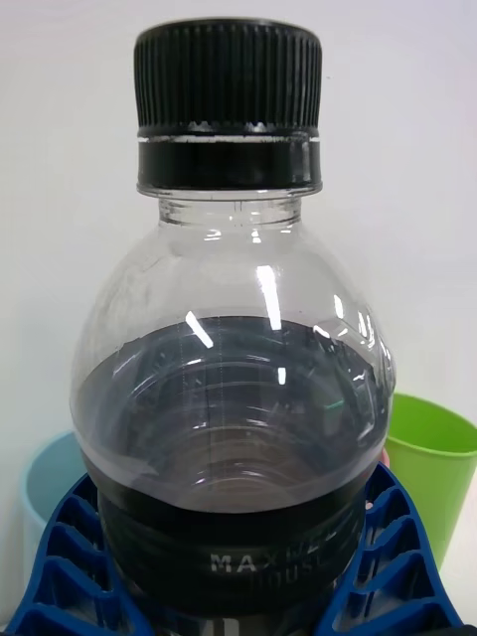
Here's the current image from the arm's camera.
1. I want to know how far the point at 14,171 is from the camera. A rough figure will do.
29 cm.
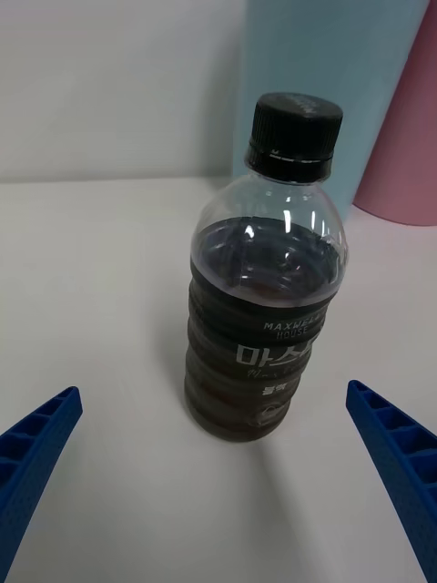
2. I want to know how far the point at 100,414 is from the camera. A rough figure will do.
22 cm.
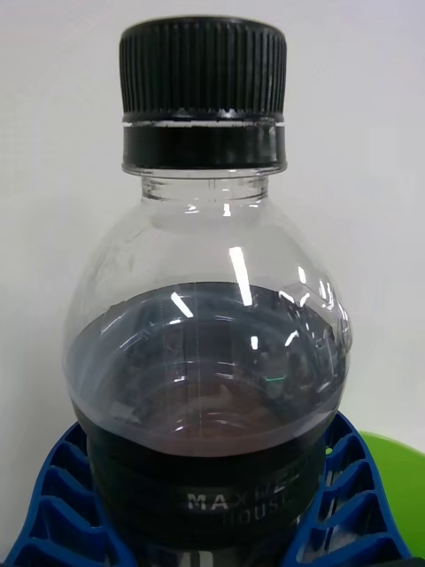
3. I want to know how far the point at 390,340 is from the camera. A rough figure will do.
38 cm.
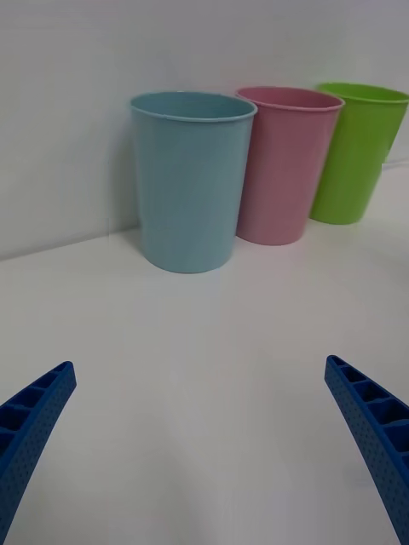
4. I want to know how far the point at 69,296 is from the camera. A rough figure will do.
45 cm.
